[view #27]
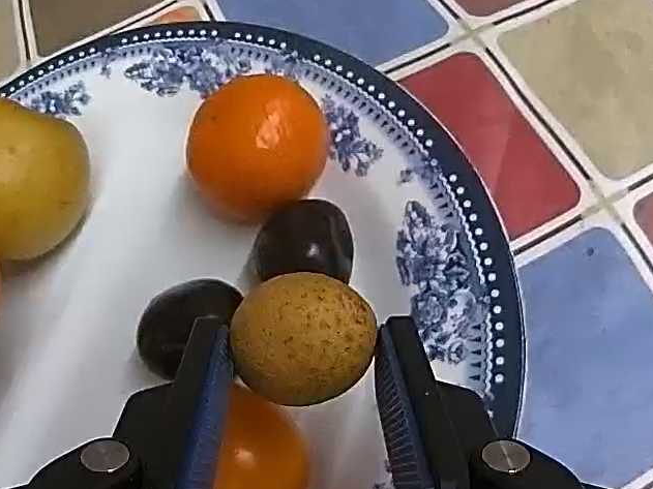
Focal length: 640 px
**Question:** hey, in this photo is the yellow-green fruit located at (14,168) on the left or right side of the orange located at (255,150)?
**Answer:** Left

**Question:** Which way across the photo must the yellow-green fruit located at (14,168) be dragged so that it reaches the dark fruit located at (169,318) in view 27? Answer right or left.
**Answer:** Right

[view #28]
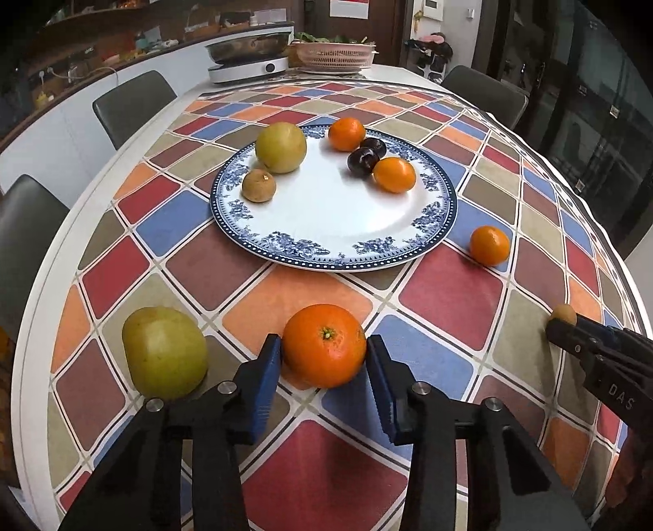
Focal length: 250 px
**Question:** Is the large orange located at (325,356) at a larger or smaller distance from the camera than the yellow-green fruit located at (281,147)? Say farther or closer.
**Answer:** Closer

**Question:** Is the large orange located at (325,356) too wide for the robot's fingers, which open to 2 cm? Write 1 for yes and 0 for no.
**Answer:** 1

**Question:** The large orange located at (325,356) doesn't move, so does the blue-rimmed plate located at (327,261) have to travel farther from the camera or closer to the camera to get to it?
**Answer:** Closer

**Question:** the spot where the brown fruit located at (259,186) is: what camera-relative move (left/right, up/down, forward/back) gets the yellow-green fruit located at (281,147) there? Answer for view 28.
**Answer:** Left: 1.5 cm, then down: 3.9 cm, then back: 0.7 cm

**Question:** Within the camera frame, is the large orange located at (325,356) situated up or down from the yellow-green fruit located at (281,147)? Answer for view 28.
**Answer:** Down

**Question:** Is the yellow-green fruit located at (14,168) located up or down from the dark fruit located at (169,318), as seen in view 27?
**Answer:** Up

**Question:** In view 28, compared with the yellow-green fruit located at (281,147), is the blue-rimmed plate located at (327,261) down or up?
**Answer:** Down

